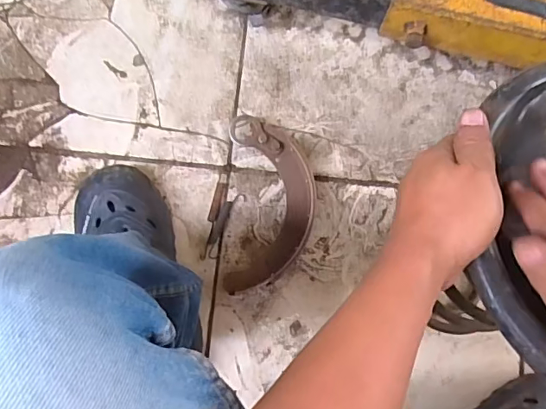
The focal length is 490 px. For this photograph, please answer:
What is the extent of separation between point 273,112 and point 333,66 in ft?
0.353

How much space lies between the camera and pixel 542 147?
0.361 m

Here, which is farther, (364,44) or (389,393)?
(364,44)

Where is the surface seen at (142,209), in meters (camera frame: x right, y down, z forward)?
(-0.158, 0.006, 0.593)

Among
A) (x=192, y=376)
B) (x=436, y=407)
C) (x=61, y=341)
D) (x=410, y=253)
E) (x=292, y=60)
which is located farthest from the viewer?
(x=292, y=60)

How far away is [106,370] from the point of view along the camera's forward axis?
7.23 inches

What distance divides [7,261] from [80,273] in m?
0.030

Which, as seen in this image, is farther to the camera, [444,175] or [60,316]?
[444,175]

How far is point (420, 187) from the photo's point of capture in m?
0.311

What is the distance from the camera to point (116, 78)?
2.215 feet

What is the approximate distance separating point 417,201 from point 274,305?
0.362 meters

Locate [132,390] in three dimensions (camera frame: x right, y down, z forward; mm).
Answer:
(-55, 73, 191)

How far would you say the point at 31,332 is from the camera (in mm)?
175

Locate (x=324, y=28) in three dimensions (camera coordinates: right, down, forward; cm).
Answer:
(7.3, -25.1, 69.5)

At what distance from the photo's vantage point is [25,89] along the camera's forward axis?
0.673 meters

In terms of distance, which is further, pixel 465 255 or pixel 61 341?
pixel 465 255

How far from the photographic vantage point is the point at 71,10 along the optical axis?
0.693 metres

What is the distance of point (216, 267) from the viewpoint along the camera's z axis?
25.08 inches

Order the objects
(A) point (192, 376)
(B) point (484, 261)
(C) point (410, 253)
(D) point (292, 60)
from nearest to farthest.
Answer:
(A) point (192, 376) → (C) point (410, 253) → (B) point (484, 261) → (D) point (292, 60)

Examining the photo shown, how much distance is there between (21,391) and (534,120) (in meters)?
0.369

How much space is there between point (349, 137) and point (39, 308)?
0.541 metres

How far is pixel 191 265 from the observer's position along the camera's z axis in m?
0.632

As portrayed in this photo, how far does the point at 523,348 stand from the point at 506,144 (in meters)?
0.145
